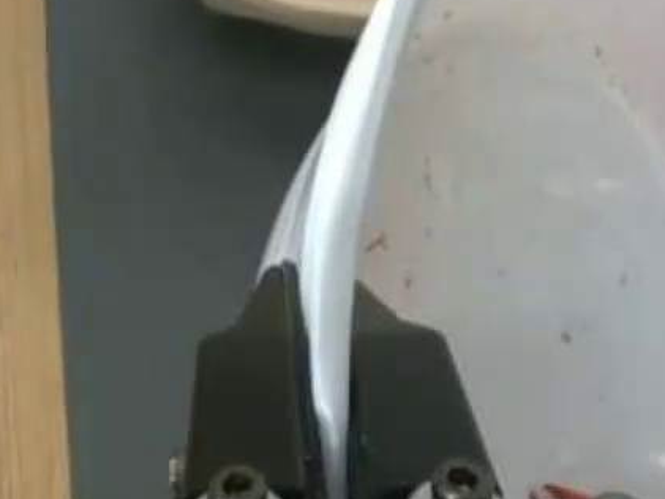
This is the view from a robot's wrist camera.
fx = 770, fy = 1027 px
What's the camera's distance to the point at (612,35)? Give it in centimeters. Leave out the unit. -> 20.9
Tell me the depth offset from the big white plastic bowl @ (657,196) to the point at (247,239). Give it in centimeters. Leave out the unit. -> 14.6
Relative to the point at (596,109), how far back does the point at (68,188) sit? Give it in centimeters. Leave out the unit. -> 14.3
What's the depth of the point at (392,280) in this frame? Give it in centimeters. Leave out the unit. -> 18.9
